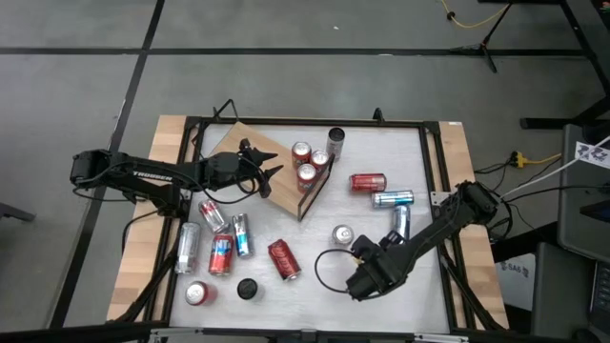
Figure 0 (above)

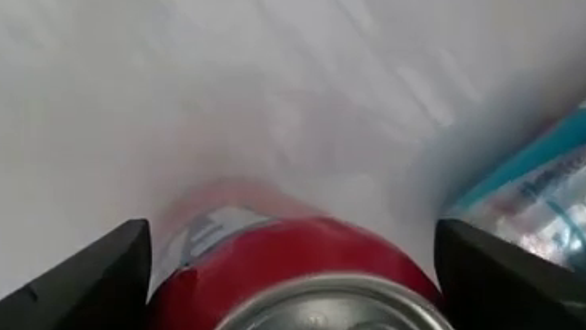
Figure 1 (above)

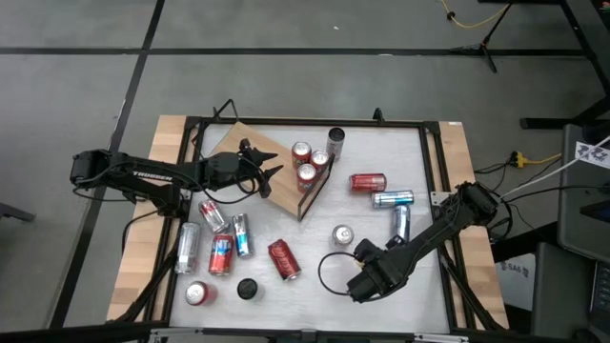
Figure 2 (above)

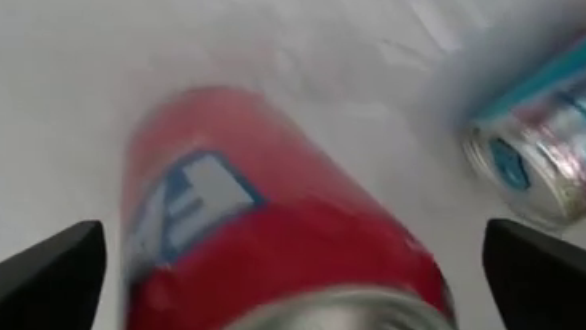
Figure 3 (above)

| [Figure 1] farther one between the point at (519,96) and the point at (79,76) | the point at (519,96) |
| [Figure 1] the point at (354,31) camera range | 205 mm |
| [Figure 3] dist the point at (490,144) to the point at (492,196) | 43 mm |
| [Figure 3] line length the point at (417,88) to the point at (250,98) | 69 mm |
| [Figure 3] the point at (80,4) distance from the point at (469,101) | 156 mm |
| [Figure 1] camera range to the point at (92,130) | 185 mm |
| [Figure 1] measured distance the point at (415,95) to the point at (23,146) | 154 mm |
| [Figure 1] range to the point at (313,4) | 197 mm |
